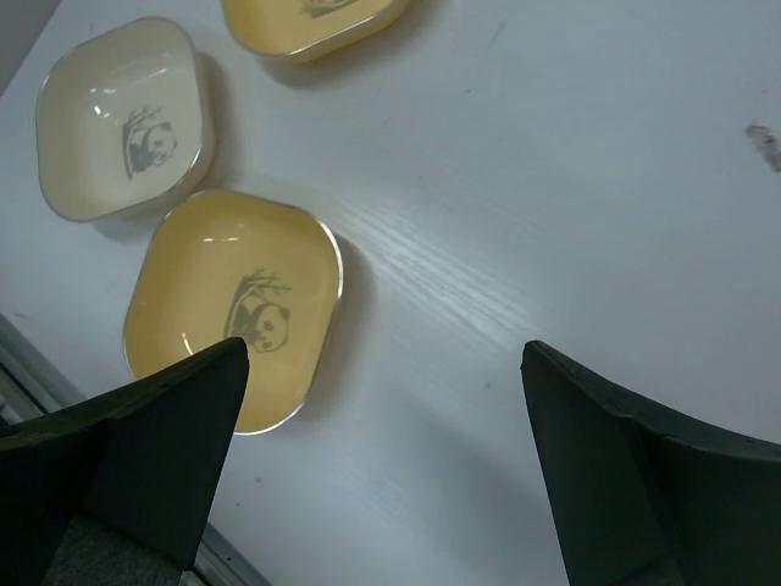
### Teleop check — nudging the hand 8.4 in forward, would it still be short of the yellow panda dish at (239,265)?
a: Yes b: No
b

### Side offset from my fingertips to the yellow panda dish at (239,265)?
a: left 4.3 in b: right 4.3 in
a

